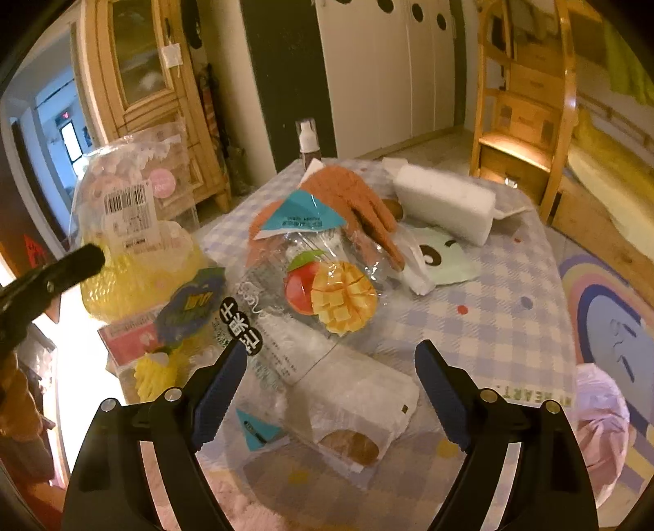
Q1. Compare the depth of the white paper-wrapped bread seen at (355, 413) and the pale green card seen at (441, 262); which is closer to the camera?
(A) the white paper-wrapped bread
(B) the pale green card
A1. (A)

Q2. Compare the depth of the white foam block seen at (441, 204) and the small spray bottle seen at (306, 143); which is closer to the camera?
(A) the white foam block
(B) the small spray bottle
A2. (A)

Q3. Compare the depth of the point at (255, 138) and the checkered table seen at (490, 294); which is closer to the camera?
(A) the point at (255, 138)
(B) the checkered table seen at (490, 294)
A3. (B)

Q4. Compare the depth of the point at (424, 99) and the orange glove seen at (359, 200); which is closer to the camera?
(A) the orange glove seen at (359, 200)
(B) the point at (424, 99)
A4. (A)

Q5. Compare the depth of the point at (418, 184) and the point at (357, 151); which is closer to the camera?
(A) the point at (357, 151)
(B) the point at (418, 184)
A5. (B)

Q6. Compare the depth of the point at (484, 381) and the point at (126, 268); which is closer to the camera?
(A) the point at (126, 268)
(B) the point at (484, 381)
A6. (A)

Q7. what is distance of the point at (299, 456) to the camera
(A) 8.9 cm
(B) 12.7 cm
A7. (B)

